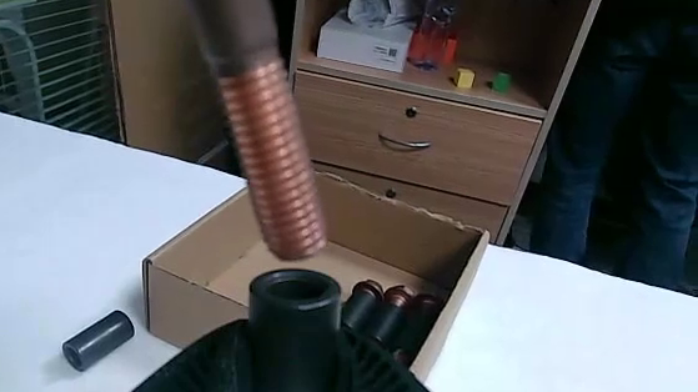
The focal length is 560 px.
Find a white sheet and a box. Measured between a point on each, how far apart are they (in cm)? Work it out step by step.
White sheet: at (30, 220), depth ≈ 40.0 cm
Box: at (377, 48), depth ≈ 115.0 cm
Offset in the image plane ≈ 52.3 cm
Depth offset = 115.0 - 40.0 = 75.0 cm
Straight-line distance = √(offset in the image plane² + depth offset²) = √(52.3² + 75.0²) = 91.4 cm
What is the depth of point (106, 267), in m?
0.37
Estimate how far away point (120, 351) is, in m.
0.31
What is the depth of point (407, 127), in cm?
114.8
